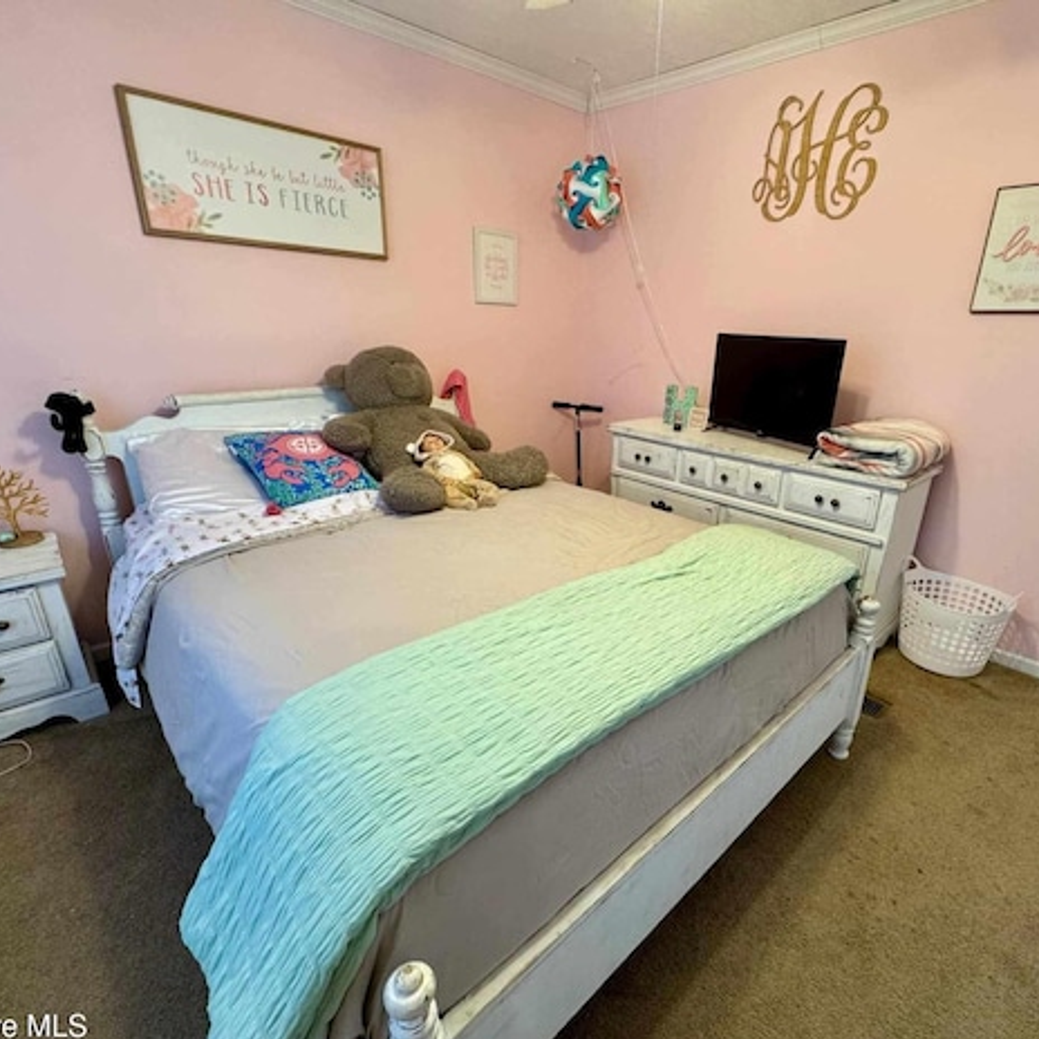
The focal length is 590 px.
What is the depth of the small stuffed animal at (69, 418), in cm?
194.1
